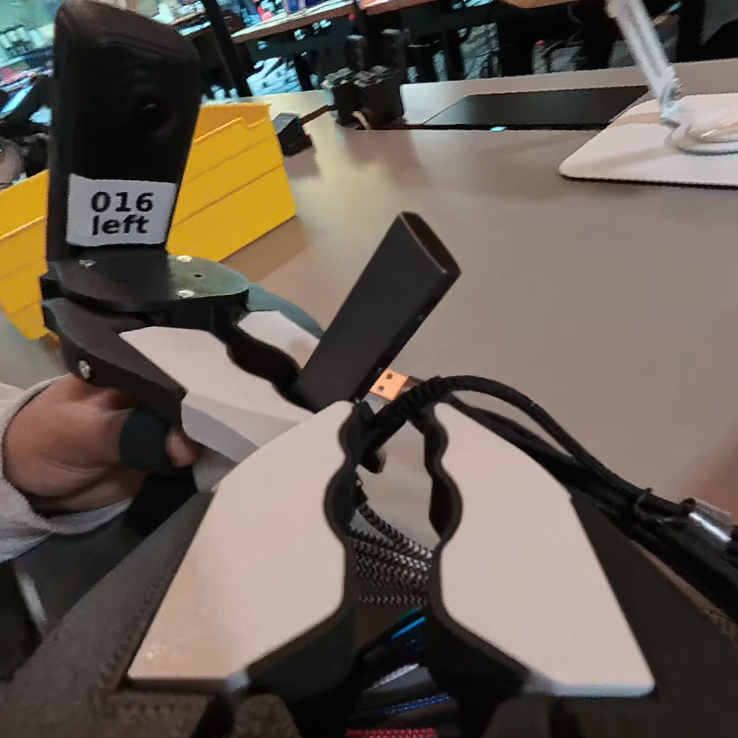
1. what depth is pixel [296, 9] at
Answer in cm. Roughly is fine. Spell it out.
Two hundred seventy centimetres
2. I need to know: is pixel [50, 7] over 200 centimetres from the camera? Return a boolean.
True
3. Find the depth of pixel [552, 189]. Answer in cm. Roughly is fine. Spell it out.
Forty-five centimetres
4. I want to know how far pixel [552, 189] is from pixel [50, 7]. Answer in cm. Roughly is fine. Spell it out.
Six hundred sixteen centimetres
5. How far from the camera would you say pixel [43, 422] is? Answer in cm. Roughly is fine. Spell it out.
Twenty-one centimetres
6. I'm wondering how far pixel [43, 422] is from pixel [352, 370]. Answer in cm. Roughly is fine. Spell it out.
Fourteen centimetres
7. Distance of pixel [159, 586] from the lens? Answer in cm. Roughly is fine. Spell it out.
Seven centimetres
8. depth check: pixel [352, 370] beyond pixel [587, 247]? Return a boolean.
False
